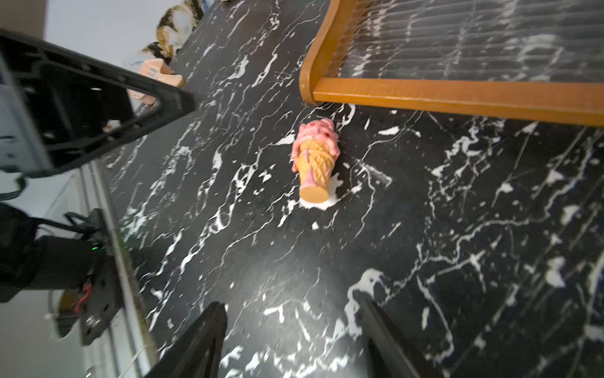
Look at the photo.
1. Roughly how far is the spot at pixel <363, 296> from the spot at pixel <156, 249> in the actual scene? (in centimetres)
About 24.8 centimetres
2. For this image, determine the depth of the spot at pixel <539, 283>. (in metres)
About 0.112 metres
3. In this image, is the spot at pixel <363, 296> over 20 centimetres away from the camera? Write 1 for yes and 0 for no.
0
